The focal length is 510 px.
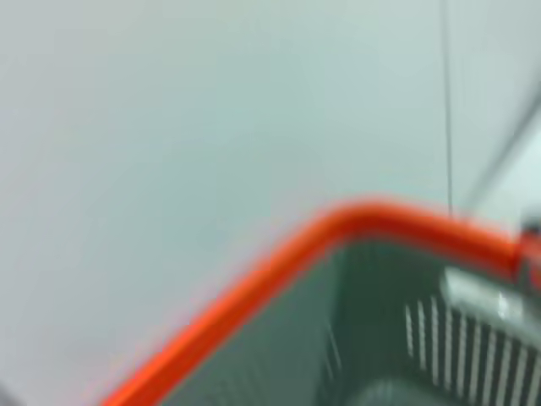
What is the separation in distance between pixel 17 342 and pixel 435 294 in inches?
10.27

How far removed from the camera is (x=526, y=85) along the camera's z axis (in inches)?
24.32

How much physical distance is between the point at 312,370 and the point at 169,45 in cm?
27.1

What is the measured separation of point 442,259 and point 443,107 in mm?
187

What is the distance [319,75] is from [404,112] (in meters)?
0.12

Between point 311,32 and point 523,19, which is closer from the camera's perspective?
point 311,32

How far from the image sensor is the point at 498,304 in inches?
13.59

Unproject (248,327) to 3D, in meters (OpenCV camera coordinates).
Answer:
(-0.011, 0.078, 0.331)

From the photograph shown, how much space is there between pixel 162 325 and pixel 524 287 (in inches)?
8.28

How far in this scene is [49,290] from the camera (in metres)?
0.24

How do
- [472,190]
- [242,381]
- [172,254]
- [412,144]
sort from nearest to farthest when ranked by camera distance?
[172,254] < [242,381] < [412,144] < [472,190]

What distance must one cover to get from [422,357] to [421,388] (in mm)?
44

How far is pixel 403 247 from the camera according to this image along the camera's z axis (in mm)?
348

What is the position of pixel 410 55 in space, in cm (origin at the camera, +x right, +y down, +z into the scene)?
(11.1, -11.6, 39.7)

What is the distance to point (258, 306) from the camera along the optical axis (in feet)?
1.08

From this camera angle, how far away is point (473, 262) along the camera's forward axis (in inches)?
12.53

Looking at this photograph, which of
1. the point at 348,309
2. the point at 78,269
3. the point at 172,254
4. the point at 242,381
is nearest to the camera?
the point at 78,269

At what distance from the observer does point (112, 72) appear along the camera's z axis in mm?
225

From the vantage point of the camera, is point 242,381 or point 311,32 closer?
point 311,32

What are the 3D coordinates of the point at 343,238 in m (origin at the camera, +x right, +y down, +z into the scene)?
(0.054, 0.022, 0.356)

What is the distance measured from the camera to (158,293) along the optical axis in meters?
0.29

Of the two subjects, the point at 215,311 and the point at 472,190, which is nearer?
the point at 215,311

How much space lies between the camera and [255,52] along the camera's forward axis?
28.1 cm
